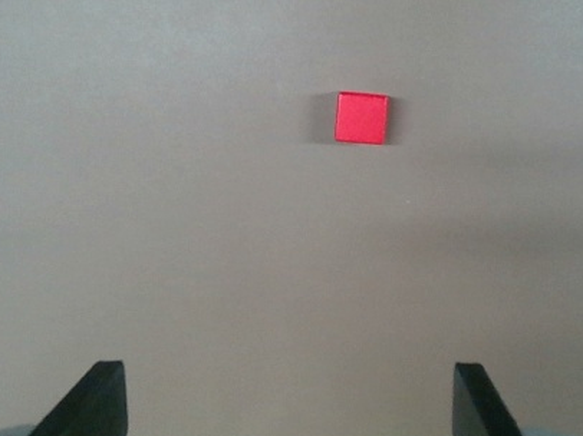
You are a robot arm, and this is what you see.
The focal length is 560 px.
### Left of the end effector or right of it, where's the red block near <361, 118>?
right

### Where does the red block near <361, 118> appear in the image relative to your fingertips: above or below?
Above.

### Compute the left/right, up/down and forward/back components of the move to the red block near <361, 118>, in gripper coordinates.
1.8 in to the right; 3.8 in up; 16.2 in forward.

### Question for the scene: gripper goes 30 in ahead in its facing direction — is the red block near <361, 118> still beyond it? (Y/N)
N.

